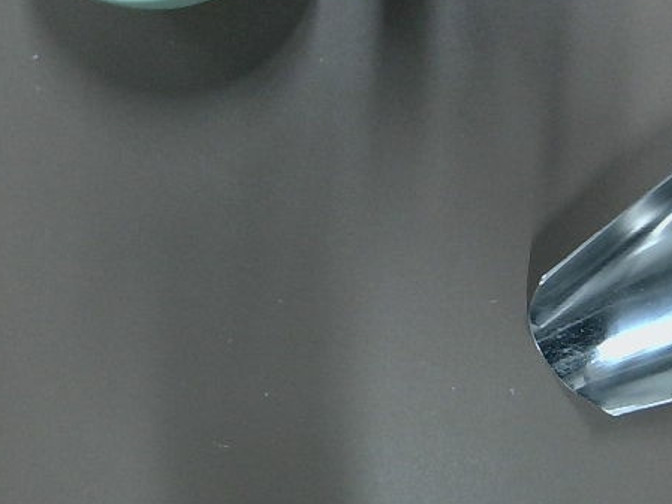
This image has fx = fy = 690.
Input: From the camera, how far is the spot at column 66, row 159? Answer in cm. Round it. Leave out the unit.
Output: 33
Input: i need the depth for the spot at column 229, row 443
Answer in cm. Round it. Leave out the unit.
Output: 33
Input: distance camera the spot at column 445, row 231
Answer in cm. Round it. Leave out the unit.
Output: 32
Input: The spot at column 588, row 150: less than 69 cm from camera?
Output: Yep
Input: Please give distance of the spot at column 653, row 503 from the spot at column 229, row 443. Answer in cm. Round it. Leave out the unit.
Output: 20
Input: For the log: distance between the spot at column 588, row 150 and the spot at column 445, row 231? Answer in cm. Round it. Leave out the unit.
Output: 7
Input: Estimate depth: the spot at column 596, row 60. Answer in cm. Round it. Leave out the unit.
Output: 31
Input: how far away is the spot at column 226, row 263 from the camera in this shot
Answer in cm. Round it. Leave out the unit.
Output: 33
